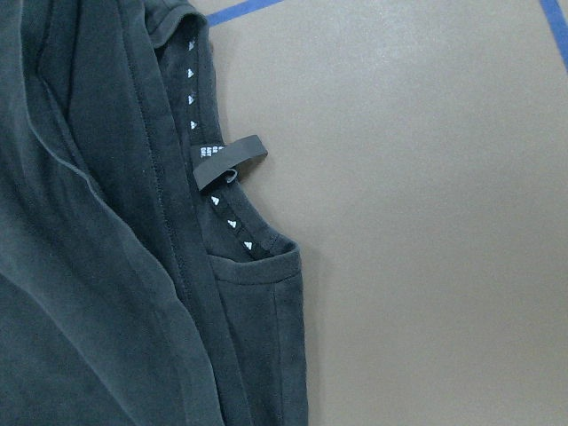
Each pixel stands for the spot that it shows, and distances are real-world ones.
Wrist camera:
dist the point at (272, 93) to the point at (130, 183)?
about 12 centimeters
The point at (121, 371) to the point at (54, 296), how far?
about 7 centimeters
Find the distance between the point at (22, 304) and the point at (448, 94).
about 33 centimeters
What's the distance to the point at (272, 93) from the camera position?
about 29 centimeters
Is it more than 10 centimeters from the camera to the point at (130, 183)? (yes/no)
yes
